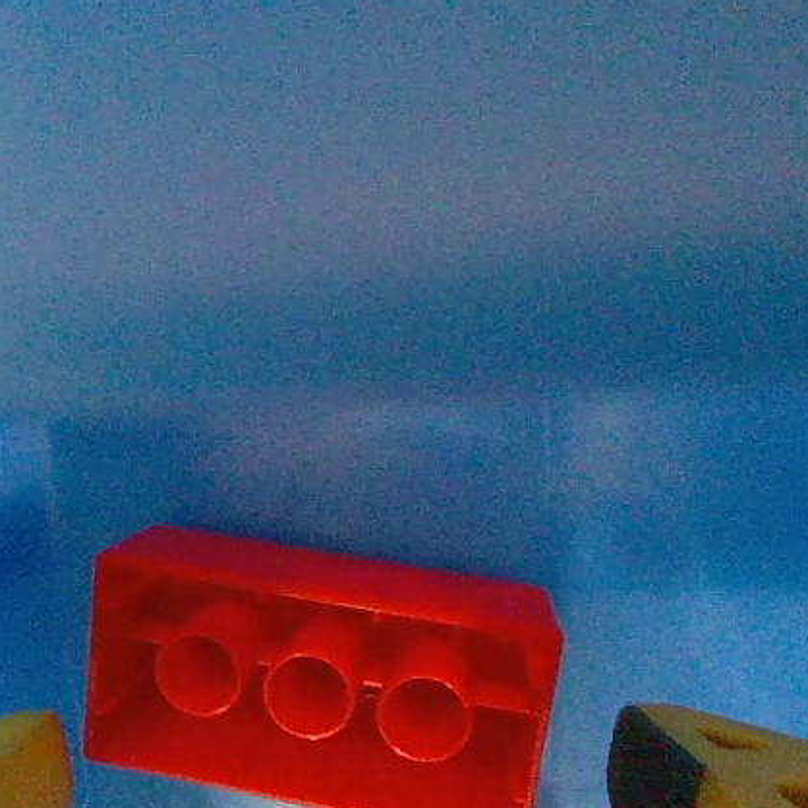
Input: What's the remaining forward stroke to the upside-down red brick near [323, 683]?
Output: 1.7 centimetres along the approach axis.
